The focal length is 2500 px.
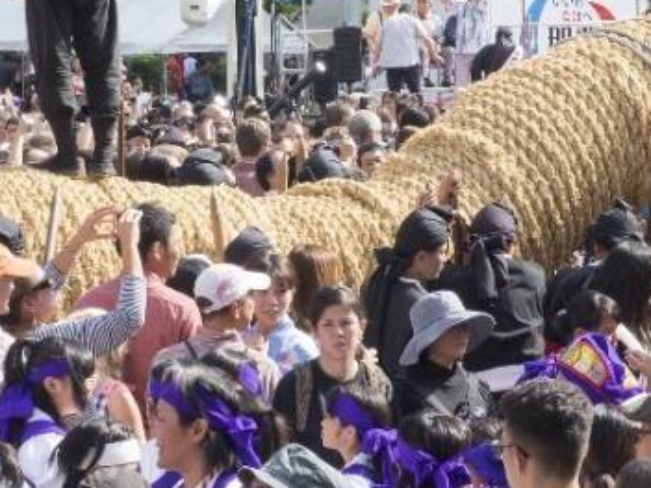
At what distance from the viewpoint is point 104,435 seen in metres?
6.08

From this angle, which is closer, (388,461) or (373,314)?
(388,461)

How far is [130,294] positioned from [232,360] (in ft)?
3.16

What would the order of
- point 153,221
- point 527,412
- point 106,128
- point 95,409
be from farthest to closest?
point 106,128, point 153,221, point 95,409, point 527,412

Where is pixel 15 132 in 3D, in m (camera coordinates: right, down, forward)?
(-1.44, -0.52, 11.69)

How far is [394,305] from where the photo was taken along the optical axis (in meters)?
8.95

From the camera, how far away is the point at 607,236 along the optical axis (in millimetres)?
9669

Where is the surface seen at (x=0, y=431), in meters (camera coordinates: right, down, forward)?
(-0.89, 0.51, 6.86)

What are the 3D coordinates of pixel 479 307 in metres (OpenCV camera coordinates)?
(0.56, 0.23, 9.01)

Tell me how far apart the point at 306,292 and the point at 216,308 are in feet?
3.02

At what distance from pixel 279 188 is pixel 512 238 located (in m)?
2.52

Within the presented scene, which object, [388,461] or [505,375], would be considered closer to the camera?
[388,461]

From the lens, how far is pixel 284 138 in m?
14.0

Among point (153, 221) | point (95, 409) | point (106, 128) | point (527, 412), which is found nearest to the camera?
point (527, 412)

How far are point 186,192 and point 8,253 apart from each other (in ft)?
8.74

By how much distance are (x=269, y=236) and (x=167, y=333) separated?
2.03m

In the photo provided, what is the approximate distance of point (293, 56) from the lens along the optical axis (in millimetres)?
34722

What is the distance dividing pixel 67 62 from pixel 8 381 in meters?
3.51

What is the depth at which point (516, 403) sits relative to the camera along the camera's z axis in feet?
17.0

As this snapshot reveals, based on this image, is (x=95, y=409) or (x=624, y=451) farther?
(x=95, y=409)

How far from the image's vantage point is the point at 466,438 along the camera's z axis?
19.7 ft

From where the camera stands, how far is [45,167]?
411 inches

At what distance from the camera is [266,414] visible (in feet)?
20.5
